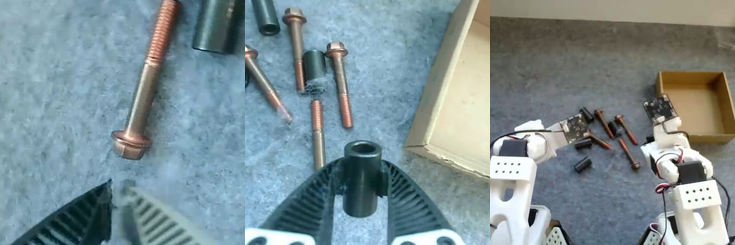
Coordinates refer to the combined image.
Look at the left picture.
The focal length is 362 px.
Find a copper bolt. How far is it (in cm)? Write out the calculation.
Position in the image: (145, 93)
Endpoints: (124, 158), (180, 7)
Apparent span = sqrt((180 - 124)**2 + (158 - 7)**2) = 161 px
Actual span ~ 7.3 cm
Depth = focal length * actual span / apparent span = 362 * 7.3 / 161 = 16.4 cm
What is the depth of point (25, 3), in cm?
19.6
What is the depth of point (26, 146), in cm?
21.5
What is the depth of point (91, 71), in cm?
18.6
